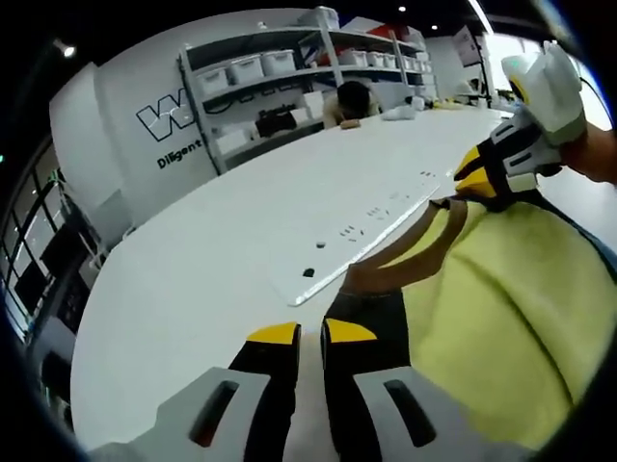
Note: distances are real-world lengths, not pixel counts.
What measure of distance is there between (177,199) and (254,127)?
1.118 m

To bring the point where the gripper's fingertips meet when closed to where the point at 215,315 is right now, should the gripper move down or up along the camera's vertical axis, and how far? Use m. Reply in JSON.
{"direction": "down", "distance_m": 0.026}

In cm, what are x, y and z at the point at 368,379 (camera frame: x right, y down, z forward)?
(1.9, 5.0, 5.4)

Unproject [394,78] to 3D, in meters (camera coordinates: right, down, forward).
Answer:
(1.429, -2.670, 2.625)

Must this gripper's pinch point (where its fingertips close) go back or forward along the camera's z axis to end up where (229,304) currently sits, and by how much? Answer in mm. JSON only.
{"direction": "forward", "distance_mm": 43}

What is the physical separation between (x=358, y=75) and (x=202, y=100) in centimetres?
253.7

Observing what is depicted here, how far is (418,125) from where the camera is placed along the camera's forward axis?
558mm

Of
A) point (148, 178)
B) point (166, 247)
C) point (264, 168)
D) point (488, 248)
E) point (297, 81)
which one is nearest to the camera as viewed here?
point (488, 248)

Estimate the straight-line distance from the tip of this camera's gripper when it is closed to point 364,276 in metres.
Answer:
0.046

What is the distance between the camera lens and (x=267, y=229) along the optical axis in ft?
0.834

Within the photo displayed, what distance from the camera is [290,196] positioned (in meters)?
0.315

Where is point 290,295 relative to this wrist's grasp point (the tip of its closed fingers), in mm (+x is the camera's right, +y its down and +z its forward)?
(-16, 2, 37)

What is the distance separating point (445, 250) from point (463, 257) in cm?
1.7

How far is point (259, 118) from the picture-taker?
6.829ft

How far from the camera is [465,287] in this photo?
4.31 inches

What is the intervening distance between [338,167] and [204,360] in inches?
14.06

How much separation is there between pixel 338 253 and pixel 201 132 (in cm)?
225.5

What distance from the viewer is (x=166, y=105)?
1404mm

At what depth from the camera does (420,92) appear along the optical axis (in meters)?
2.784

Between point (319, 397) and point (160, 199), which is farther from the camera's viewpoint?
point (160, 199)

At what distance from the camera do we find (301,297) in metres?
0.156

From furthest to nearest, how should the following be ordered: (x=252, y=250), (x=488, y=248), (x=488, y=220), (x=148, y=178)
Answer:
(x=148, y=178) → (x=252, y=250) → (x=488, y=220) → (x=488, y=248)

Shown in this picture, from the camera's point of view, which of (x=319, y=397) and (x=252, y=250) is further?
(x=252, y=250)

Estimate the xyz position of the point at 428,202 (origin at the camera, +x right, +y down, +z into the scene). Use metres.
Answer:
(0.134, -0.033, 0.210)

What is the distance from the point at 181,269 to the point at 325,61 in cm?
266.4

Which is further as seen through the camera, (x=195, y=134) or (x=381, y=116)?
(x=195, y=134)

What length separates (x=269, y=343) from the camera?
0.265ft
